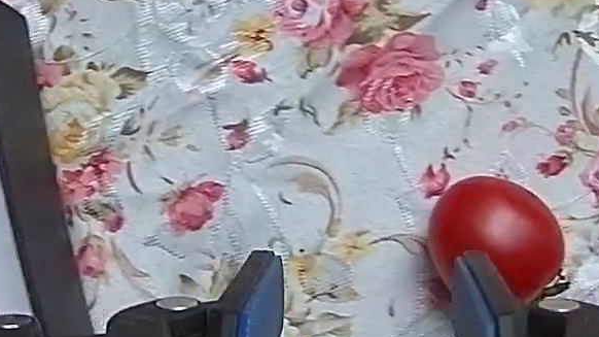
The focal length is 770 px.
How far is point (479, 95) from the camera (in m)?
0.21
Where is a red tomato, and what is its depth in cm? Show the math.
Pixel: (495, 216)
Edge pixels: (430, 221), (564, 249)
Apparent size = √((564 − 430)² + (249 − 221)²) = 137 px
True size ≈ 3.5 cm
Depth = focal length × true size ÷ apparent size = 770 × 3.5 ÷ 137 = 19.7 cm
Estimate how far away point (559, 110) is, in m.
0.21
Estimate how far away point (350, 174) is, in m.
0.21
